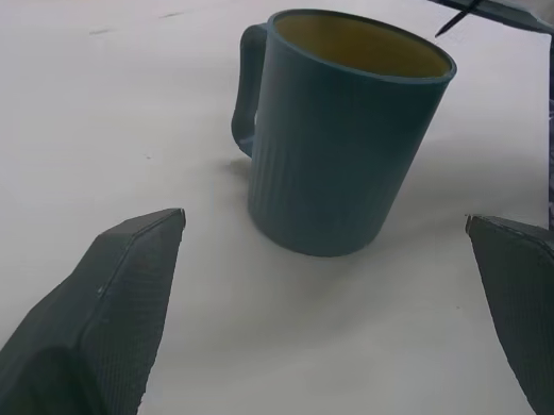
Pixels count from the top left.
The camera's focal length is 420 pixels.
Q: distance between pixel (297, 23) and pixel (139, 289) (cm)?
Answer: 15.2 cm
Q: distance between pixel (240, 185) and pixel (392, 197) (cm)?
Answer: 7.9 cm
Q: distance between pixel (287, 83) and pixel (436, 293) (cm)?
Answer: 11.2 cm
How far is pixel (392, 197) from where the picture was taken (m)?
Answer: 0.188 m
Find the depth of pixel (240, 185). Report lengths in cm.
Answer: 22.1 cm
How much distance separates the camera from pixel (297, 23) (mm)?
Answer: 187 mm
